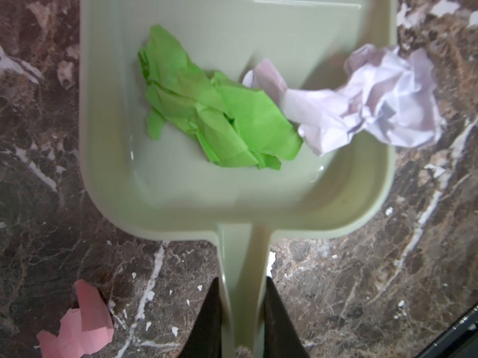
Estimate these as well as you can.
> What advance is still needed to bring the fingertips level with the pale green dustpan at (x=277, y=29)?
52 mm
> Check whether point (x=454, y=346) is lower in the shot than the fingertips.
yes
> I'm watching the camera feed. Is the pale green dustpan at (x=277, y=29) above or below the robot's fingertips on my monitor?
above
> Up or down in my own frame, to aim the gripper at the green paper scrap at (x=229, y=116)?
up
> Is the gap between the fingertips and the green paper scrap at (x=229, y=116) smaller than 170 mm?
yes
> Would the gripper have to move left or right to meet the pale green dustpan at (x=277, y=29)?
right
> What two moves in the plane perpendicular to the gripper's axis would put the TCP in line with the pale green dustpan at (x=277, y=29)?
18 mm to the right and 102 mm up
